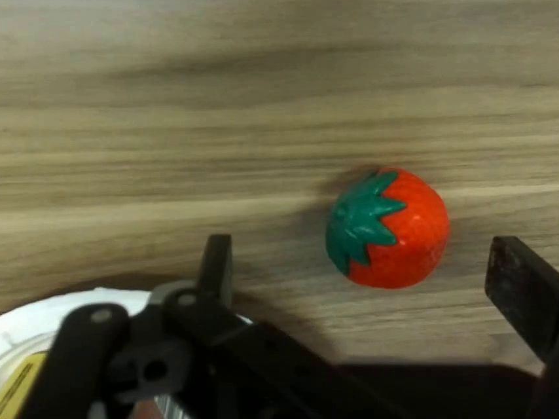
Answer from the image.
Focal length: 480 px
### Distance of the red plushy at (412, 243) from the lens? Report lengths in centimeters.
Approximately 16.3 cm.

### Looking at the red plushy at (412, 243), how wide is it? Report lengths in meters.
Approximately 0.044 m.

